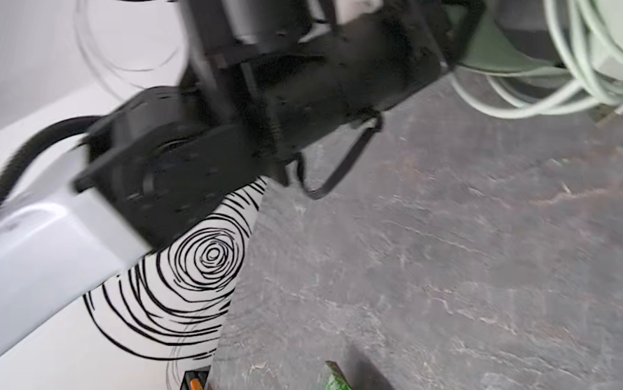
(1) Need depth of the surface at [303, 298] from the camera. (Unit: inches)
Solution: ~21 in
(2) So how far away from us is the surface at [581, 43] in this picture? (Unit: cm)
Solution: ~21 cm
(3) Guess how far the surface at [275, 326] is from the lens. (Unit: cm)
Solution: ~56 cm
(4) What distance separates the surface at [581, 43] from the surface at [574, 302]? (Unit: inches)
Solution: ~6 in
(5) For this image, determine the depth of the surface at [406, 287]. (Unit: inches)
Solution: ~15 in
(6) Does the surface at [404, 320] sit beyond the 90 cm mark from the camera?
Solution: nope
